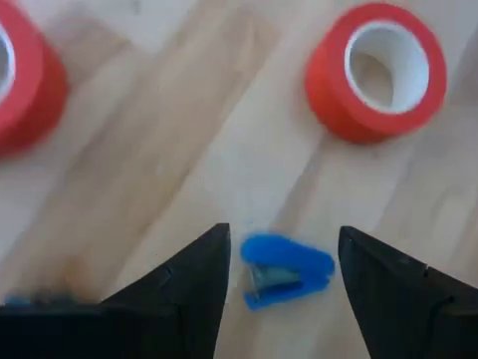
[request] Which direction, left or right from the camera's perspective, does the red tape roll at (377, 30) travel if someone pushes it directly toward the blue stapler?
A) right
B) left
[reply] B
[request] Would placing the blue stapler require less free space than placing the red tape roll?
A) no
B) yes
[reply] B
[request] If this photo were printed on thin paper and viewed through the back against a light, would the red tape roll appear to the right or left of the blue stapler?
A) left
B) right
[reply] A
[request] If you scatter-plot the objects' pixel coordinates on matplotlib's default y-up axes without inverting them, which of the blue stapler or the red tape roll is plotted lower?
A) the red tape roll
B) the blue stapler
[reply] A
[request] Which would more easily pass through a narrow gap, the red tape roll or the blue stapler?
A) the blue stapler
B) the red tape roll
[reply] A
